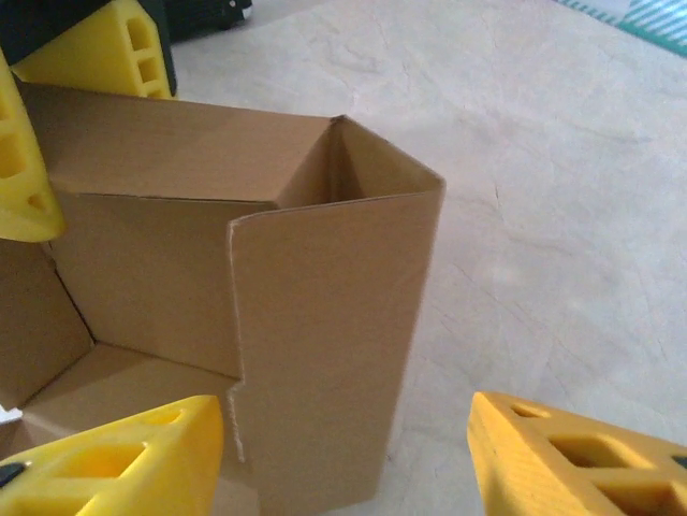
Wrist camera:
Query: Which way is the box near (242, 257) from the gripper, left or right?
a. right b. left
Result: b
Query: Hand frame: the box near (242, 257)'s up/down offset from the tool axis?
a. up by 3 centimeters b. down by 3 centimeters
Result: a
Query: Camera distance of the box near (242, 257)?
a. 19 centimeters b. 9 centimeters
Result: b
